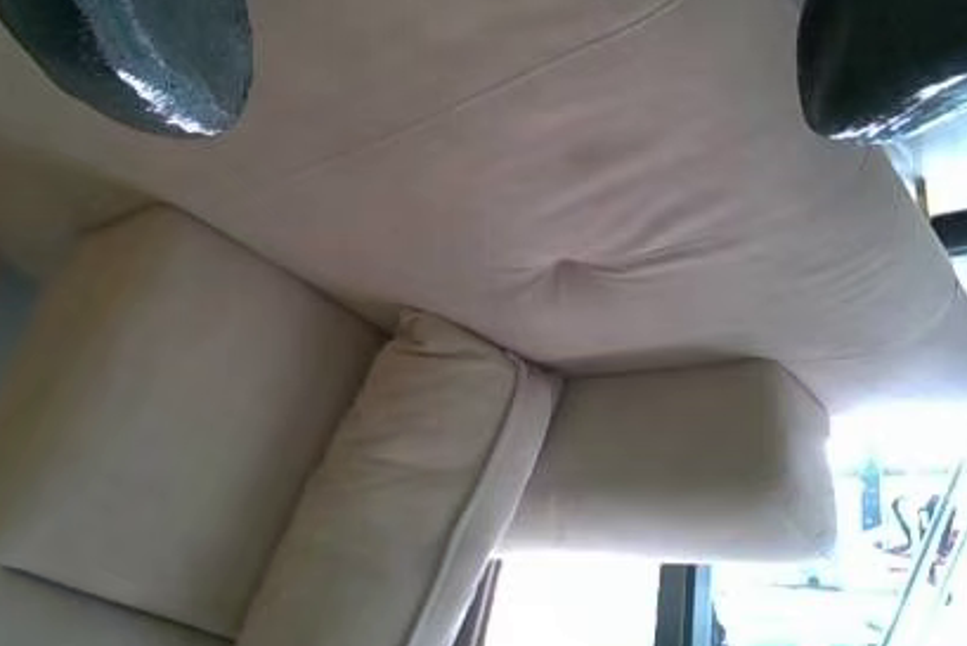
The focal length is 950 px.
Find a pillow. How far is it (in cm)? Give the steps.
Position in the image: (403, 514)
Edges: (296, 511), (472, 594)
Size in the image = sqrt((472 - 296)^2 + (594 - 511)^2) = 195 px
True size: about 22.2 cm
Depth = focal length * true size / size in the image = 950 * 22.2 / 195 = 108.2 cm
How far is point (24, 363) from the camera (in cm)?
96.0
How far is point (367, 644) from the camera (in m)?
0.987
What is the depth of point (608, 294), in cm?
96.5
